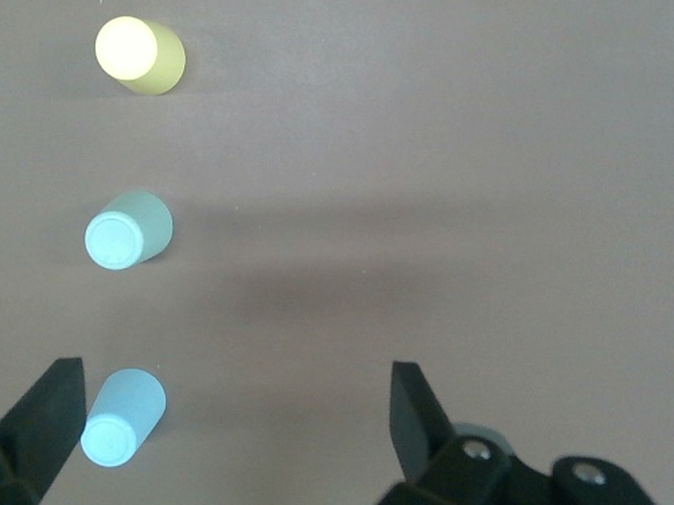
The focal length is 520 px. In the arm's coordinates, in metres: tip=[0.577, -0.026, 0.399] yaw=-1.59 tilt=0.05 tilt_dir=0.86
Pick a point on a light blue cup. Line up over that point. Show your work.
Light blue cup: pixel (129, 404)
Spot straight below the gripper: (278, 207)
Offset right in the image ≈ -0.155 m
Offset up in the image ≈ -0.198 m
Image right, in the arm's axes = (cos(yaw), sin(yaw)) = (cos(-1.59), sin(-1.59)) = (-0.019, -1.000)
Image up, in the arm's axes = (-sin(yaw), cos(yaw)) = (1.000, -0.019)
Move = offset right * image right + offset up * image up = -0.155 * (-0.019, -1.000) + (-0.198) * (1.000, -0.019) = (-0.195, 0.159) m
New position = tip + move = (0.577, -0.026) + (-0.195, 0.159) = (0.382, 0.133) m
Length of the move = sqrt((-0.195)^2 + 0.159^2) = 0.252 m
Lined up to begin with (within 0.02 m)? 0.252 >= 0.02, so no
